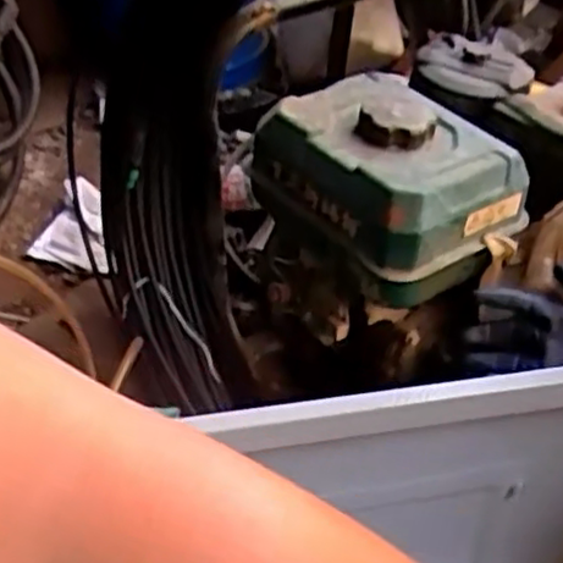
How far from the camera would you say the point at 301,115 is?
82.9cm

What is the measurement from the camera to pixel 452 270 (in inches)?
30.42

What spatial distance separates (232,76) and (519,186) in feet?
2.366

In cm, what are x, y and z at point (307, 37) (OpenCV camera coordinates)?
(4.7, -40.3, 144.9)

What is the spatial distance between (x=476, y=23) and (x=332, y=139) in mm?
691

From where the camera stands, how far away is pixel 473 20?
1360mm

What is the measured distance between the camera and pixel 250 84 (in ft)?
4.568

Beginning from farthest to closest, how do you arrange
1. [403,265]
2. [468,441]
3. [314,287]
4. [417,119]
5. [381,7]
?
[381,7]
[314,287]
[417,119]
[403,265]
[468,441]

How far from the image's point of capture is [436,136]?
0.793 metres

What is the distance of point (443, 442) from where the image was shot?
35.2 centimetres

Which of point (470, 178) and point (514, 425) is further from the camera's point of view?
point (470, 178)

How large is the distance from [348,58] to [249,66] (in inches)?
6.37

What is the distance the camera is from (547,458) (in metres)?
0.371

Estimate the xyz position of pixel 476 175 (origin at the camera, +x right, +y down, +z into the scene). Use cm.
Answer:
(17.9, -9.6, 75.8)

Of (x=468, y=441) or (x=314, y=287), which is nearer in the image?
(x=468, y=441)

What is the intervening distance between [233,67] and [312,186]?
660 millimetres

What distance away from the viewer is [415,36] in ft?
4.856

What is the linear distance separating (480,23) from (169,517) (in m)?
1.322

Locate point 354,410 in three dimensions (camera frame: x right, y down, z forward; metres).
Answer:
(0.028, 0.048, 0.302)

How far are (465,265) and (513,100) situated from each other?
0.204m

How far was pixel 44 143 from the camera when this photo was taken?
56.43 inches

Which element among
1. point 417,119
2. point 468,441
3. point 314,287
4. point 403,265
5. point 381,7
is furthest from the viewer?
point 381,7

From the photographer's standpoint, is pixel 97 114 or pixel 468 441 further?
pixel 97 114
